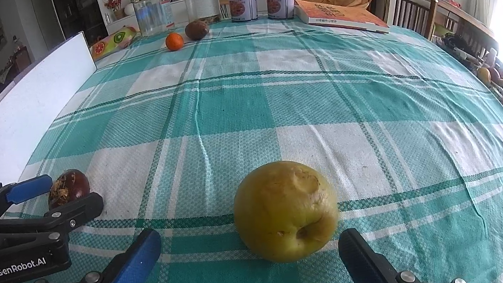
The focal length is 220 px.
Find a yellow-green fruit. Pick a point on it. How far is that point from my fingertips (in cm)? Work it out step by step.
Where the fingertips would meet: pixel (250, 228), depth: about 12.9 cm
Yellow-green fruit: pixel (286, 210), depth: about 8.6 cm
Forward = object depth - fingertip depth = 8.6 - 12.9 = -4.3 cm
Right of the fingertips: about 1.4 cm
Down from the fingertips: about -2.0 cm
Straight-line distance = sqrt(forward^2 + right^2 + down^2) = sqrt((-4.3)^2 + 1.4^2 + (-2.0)^2) = 4.9 cm
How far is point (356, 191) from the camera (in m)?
0.133
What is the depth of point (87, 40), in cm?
212.5
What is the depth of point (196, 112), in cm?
20.0
